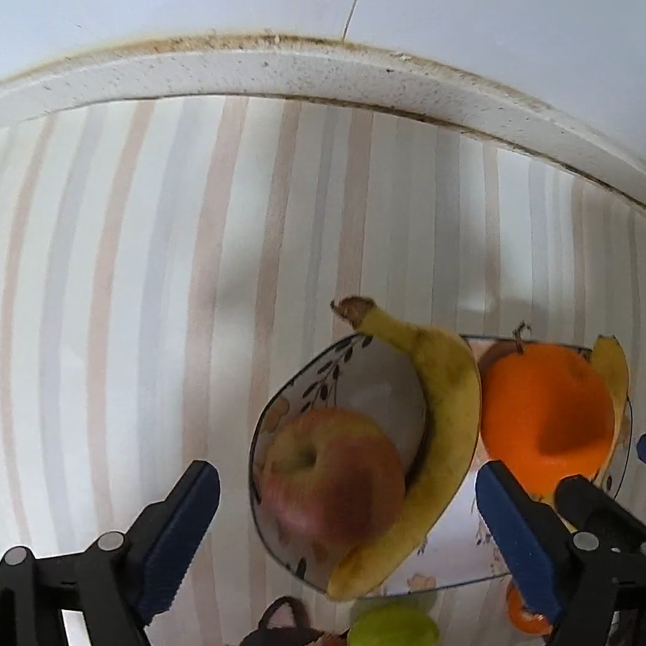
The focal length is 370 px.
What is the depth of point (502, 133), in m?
0.219
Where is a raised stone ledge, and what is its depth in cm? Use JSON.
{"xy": [283, 70], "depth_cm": 17.1}
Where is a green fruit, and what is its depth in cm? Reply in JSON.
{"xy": [392, 642], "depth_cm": 18.3}
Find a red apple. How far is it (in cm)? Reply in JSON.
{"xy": [331, 484], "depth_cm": 14.2}
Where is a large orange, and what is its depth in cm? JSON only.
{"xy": [544, 417], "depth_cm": 15.7}
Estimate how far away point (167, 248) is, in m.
0.190
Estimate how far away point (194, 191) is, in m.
0.191
